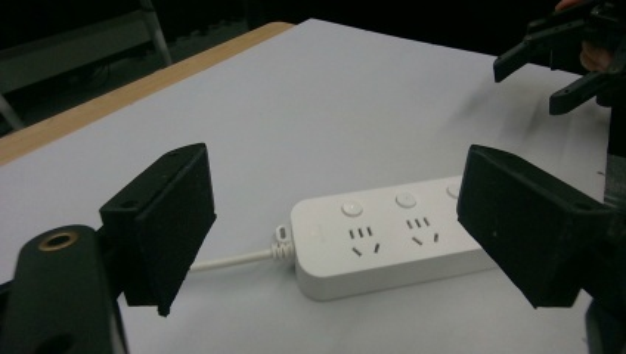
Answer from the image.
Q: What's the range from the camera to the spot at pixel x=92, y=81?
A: Its depth is about 198.2 centimetres.
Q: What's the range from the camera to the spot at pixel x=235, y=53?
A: Its depth is about 57.3 centimetres.
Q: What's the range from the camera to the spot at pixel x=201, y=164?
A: Its depth is about 9.5 centimetres.
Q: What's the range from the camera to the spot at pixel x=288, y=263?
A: Its depth is about 24.3 centimetres.
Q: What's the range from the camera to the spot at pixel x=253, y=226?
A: Its depth is about 27.0 centimetres.
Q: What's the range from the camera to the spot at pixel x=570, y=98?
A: Its depth is about 27.0 centimetres.
